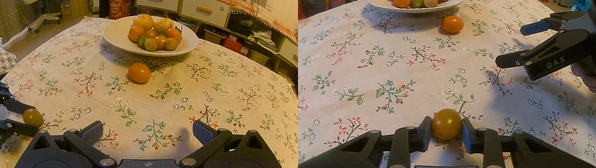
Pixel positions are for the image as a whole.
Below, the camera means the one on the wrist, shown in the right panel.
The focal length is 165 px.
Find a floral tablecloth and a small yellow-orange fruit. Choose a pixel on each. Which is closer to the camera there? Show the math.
Floral tablecloth: pixel (385, 69), depth ~ 21.2 cm
Small yellow-orange fruit: pixel (446, 122), depth ~ 13.9 cm
Compare the depths: 13.9 < 21.2
Answer: small yellow-orange fruit
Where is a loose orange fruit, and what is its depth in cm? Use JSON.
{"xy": [452, 24], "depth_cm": 27.1}
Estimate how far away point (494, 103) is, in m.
0.195
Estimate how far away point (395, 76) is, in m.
0.205
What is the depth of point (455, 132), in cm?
14.2
